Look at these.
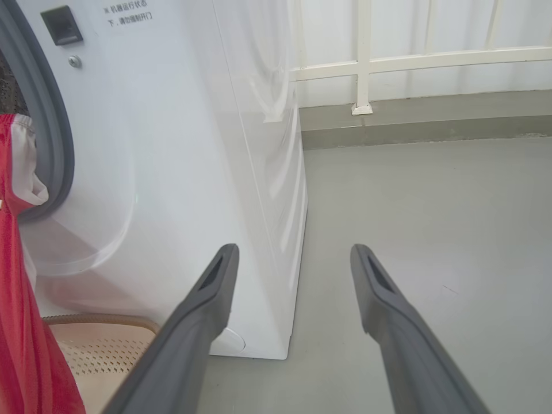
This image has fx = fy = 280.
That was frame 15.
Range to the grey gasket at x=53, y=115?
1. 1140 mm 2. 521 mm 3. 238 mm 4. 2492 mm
3. 238 mm
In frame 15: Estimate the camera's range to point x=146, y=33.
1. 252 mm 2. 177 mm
2. 177 mm
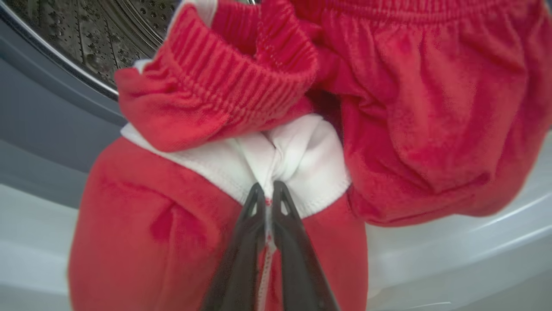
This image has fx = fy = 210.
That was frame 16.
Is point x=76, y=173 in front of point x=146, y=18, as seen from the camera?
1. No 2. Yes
2. Yes
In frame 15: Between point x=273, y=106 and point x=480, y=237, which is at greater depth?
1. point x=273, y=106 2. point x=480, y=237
2. point x=480, y=237
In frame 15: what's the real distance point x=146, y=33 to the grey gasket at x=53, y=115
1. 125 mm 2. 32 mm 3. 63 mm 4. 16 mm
1. 125 mm
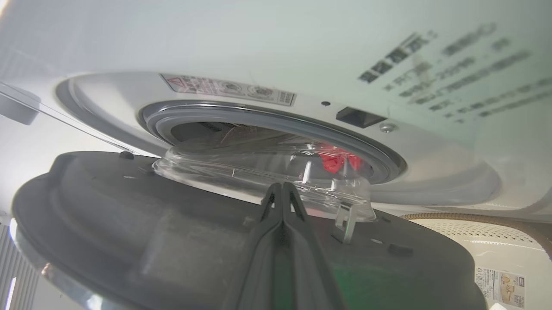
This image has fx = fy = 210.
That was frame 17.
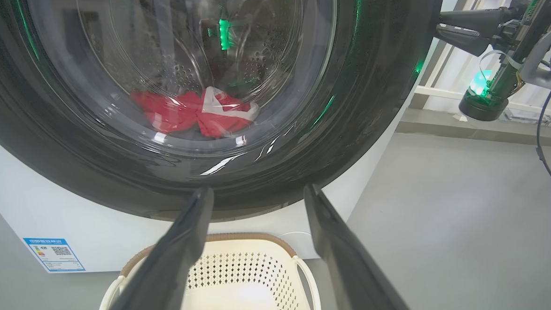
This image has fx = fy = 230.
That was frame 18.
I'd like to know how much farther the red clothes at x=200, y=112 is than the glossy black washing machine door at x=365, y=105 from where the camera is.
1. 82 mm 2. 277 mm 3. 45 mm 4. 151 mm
1. 82 mm
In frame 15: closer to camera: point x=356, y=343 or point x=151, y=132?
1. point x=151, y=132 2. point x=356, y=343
1. point x=151, y=132
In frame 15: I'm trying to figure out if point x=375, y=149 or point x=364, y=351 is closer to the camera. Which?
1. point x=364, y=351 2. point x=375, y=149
1. point x=364, y=351
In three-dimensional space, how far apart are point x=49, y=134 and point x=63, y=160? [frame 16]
18 mm
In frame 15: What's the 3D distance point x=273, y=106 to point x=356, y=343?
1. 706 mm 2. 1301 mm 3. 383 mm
3. 383 mm
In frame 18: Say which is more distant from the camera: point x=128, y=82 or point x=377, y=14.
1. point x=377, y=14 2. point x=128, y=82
2. point x=128, y=82
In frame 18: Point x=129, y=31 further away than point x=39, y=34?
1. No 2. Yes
2. Yes
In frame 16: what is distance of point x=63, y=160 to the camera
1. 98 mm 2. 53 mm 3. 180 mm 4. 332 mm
1. 98 mm
